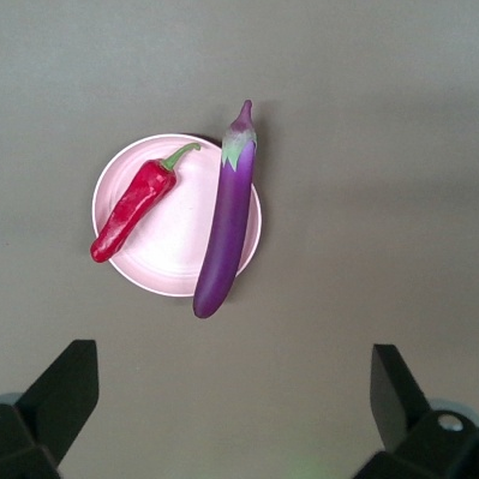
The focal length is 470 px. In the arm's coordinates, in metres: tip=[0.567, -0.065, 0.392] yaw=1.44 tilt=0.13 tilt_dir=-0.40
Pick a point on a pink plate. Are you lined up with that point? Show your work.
Pink plate: pixel (173, 245)
Going straight down, the gripper lands at: (266, 178)
Offset right in the picture: about -0.115 m
Offset up in the picture: about -0.082 m
Picture right, in the arm's axes = (cos(yaw), sin(yaw)) = (cos(1.44), sin(1.44)) = (0.130, 0.991)
Picture up, in the arm's axes = (-sin(yaw), cos(yaw)) = (-0.991, 0.130)
Move = offset right * picture right + offset up * picture up = -0.115 * (0.130, 0.991) + (-0.082) * (-0.991, 0.130) = (0.066, -0.125) m
New position = tip + move = (0.567, -0.065) + (0.066, -0.125) = (0.633, -0.190) m
Distance to move = sqrt(0.066^2 + (-0.125)^2) = 0.141 m
Lined up (within 0.02 m)? 0.141 >= 0.02, so no
